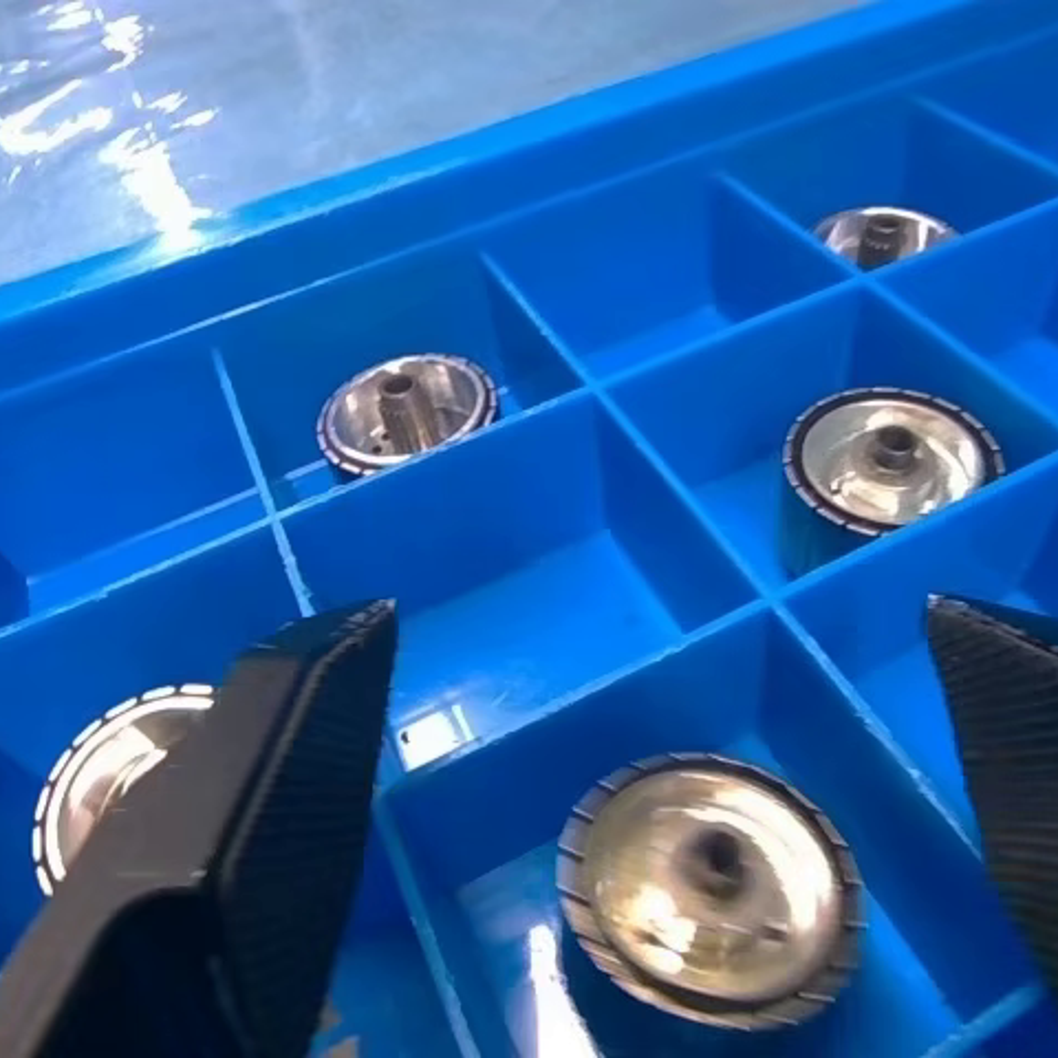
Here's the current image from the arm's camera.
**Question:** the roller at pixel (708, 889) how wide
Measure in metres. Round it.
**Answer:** Somewhere near 0.04 metres.

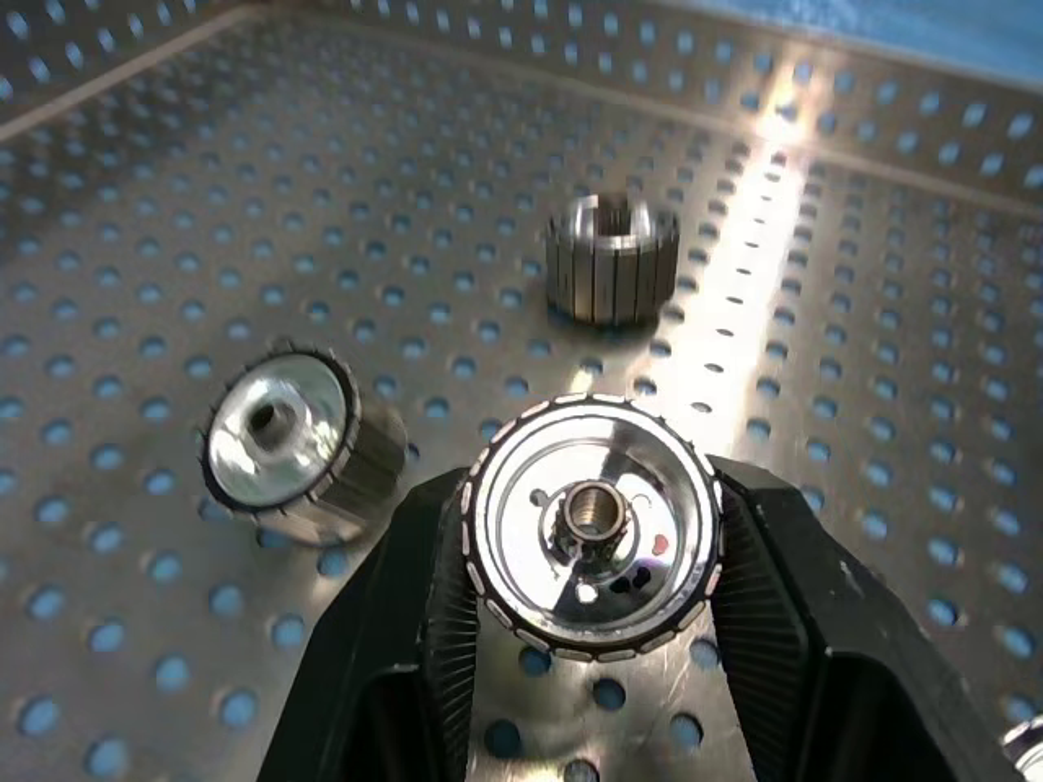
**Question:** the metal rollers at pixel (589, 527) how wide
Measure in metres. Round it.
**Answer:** Somewhere near 0.04 metres.

